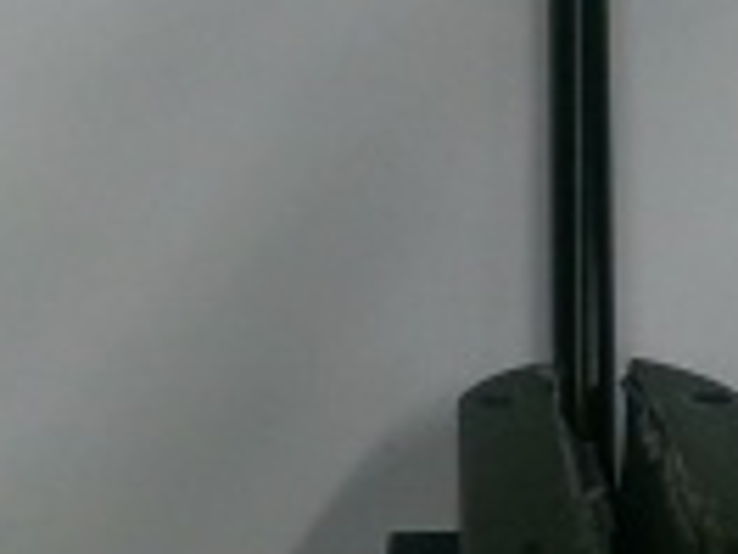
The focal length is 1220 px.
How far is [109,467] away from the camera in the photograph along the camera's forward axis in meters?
0.117

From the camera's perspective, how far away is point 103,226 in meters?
0.125

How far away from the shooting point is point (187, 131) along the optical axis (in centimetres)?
12.7

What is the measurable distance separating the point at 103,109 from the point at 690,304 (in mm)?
62

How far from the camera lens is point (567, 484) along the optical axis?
82 mm

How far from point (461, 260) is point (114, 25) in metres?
0.044

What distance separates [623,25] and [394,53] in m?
0.023

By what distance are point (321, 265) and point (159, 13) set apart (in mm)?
33

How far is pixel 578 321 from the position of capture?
113 millimetres

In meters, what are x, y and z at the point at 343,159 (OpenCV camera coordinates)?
(-0.002, -0.011, 0.124)

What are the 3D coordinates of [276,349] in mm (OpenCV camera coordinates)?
(-9, 7, 119)

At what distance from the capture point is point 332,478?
0.114m

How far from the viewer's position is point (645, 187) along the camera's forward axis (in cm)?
11.9

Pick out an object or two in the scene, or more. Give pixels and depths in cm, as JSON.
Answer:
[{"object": "rod", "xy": [578, 58], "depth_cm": 12.3}]

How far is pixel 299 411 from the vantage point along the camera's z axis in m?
0.117
